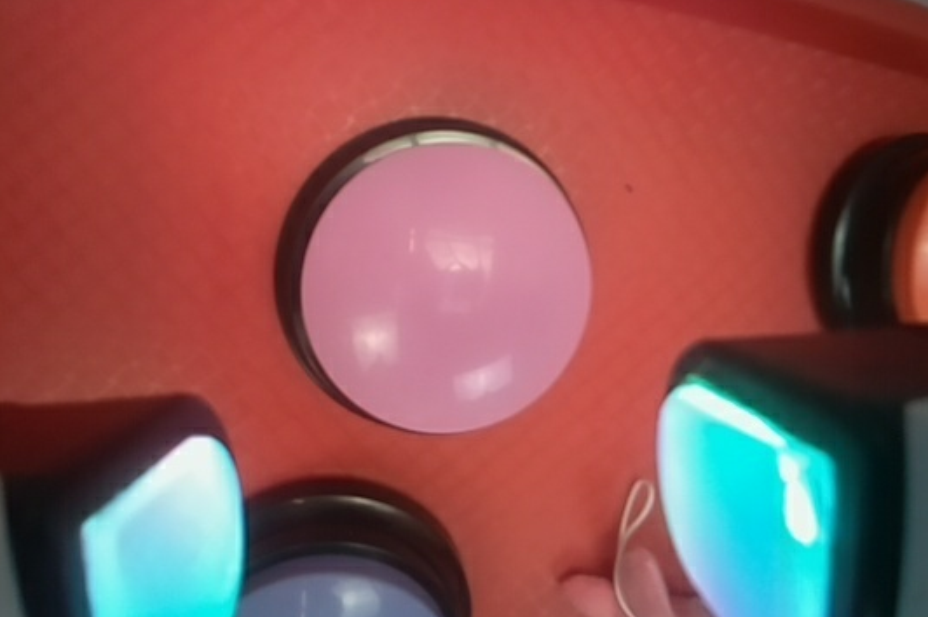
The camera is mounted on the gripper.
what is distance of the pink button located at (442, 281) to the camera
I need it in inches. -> 5.3 inches.
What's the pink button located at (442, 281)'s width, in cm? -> 7.8 centimeters.
